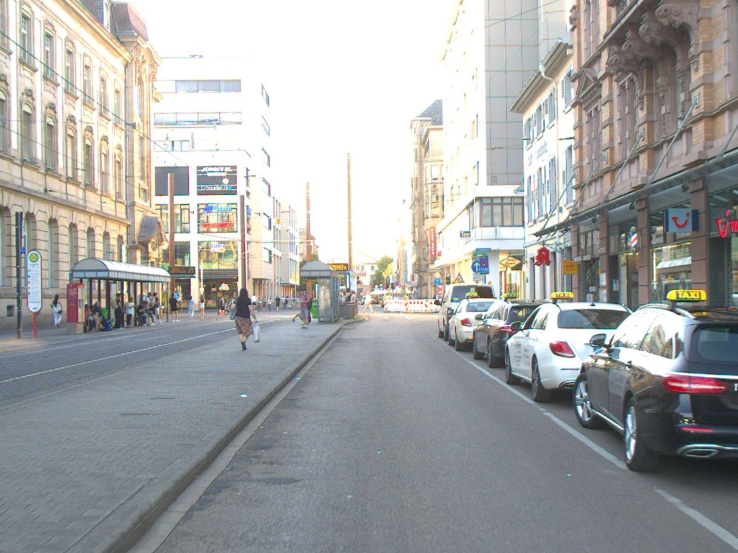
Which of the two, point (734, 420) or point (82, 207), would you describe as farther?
point (82, 207)

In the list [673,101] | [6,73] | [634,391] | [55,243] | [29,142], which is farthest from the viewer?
[55,243]

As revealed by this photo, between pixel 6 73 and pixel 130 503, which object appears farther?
pixel 6 73

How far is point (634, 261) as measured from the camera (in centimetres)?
2785

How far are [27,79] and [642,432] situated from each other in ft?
147

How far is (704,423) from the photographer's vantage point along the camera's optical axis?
774 centimetres

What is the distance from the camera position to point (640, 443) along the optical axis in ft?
28.7

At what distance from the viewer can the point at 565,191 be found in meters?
34.3

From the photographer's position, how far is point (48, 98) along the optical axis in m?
50.7

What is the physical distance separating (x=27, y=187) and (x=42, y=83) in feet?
19.6

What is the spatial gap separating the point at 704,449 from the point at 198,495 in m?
4.02

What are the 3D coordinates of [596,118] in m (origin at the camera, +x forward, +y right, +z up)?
(32.04, 7.56, 5.01)

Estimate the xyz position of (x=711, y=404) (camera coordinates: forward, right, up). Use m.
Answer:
(7.77, 2.79, -0.99)

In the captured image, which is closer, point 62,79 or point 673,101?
point 673,101

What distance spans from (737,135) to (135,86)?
53.7 meters

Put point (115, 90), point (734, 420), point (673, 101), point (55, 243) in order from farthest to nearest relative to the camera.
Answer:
point (115, 90) > point (55, 243) > point (673, 101) > point (734, 420)

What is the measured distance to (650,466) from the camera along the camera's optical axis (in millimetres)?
8632

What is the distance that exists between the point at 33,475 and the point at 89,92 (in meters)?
54.2

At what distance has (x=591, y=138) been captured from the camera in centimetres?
3294

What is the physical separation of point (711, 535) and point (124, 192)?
2462 inches

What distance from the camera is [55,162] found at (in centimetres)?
5168

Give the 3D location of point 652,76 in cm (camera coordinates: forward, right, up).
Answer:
(2520, 743, 499)

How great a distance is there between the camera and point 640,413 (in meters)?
8.83
